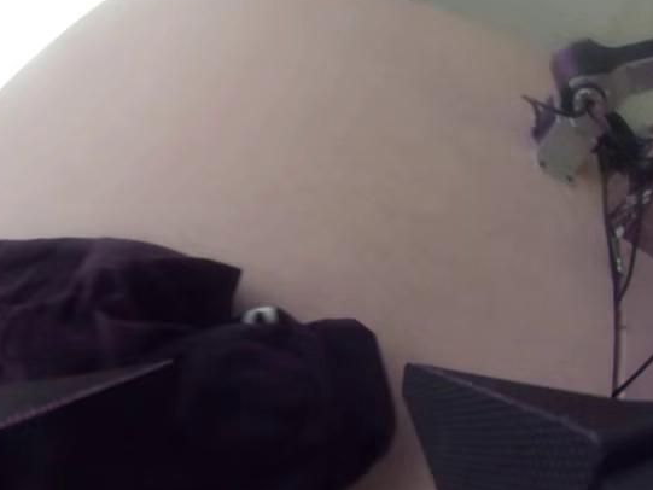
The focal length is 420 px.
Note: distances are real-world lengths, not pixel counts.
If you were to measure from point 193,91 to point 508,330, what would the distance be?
15.09 inches

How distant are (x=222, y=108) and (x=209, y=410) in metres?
0.306

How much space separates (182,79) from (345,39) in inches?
8.51

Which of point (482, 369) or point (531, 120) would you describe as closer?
point (482, 369)

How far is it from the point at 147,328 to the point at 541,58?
2.231 ft

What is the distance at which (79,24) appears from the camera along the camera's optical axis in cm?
46.2

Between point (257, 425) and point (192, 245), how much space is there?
0.541 feet

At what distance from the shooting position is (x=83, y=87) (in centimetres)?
39.4

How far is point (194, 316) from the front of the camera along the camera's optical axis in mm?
268

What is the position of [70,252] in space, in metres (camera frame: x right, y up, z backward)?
(-0.198, -0.004, -0.281)

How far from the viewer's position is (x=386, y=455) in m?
0.254

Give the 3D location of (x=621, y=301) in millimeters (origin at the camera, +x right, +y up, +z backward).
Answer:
(314, -53, -358)

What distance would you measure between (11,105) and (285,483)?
491 millimetres

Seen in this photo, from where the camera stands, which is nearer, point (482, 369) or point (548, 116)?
point (482, 369)

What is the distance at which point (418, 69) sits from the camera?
1.579 feet

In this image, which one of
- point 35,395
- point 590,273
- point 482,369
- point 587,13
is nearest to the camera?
point 35,395

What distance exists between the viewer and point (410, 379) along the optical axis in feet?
0.357

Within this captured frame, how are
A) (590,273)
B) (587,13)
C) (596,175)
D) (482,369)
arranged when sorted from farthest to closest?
(587,13)
(596,175)
(590,273)
(482,369)

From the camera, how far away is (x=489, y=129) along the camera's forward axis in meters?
0.442

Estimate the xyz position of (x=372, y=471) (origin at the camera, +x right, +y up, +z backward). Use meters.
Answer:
(0.033, -0.150, -0.248)

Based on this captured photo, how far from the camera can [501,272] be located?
34.6 cm

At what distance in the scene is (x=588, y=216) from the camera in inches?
15.93

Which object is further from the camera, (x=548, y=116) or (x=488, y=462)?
(x=548, y=116)
